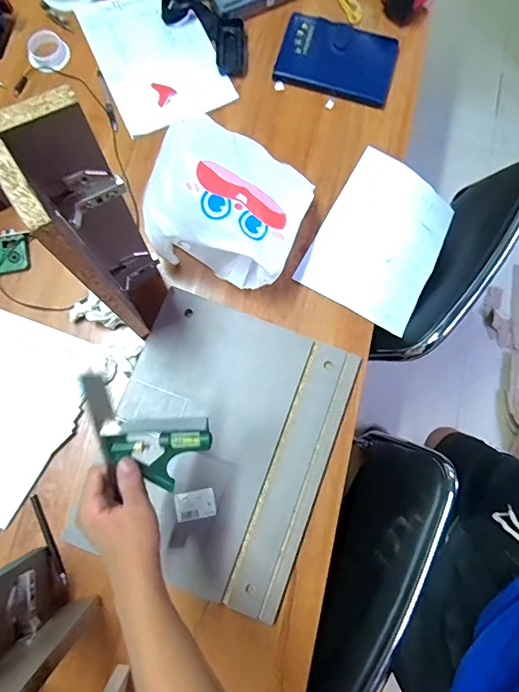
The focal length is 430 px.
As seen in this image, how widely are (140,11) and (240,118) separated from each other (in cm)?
28.8

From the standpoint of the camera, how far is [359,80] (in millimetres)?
786

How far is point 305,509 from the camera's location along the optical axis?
0.652 metres

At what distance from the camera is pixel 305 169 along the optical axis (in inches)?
30.32

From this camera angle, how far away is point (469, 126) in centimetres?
154.8

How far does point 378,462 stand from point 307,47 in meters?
0.743

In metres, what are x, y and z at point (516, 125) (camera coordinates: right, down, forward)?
(0.914, -0.784, 1.544)

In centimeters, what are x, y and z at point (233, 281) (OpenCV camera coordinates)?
(-4.2, -10.4, 69.7)

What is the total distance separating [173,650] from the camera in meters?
0.388

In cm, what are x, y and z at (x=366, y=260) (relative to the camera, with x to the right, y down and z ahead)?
(18.4, -14.7, 75.0)

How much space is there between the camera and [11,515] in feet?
2.102

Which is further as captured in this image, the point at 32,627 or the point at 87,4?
the point at 87,4

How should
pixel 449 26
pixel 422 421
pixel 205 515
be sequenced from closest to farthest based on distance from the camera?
pixel 205 515, pixel 422 421, pixel 449 26

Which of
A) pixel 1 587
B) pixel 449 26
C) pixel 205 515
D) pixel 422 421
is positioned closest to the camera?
pixel 1 587

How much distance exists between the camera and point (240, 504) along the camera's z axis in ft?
2.132

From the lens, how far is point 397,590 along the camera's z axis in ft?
2.042

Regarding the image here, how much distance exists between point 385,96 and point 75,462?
2.683 feet

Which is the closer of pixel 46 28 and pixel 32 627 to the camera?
pixel 32 627

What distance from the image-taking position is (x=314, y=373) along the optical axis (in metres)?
0.689

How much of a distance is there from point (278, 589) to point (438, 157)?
1.506 m

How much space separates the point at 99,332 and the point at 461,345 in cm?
117.2

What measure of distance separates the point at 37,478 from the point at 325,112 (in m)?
0.785

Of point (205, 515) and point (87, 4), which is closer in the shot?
point (205, 515)
